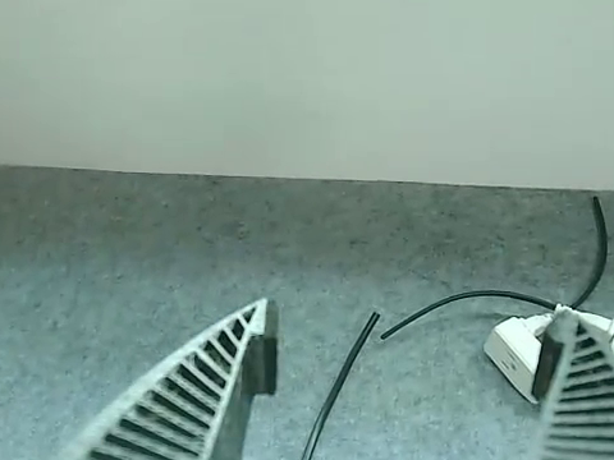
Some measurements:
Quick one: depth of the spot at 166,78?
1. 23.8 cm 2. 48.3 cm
2. 48.3 cm
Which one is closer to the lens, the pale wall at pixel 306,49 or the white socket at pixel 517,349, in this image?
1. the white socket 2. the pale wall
1. the white socket
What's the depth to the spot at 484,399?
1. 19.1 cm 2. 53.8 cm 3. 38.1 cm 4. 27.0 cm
3. 38.1 cm
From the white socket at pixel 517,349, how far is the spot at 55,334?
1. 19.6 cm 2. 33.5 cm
2. 33.5 cm
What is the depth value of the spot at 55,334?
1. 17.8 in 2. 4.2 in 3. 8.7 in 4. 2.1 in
1. 17.8 in
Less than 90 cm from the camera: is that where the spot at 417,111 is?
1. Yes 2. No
1. Yes
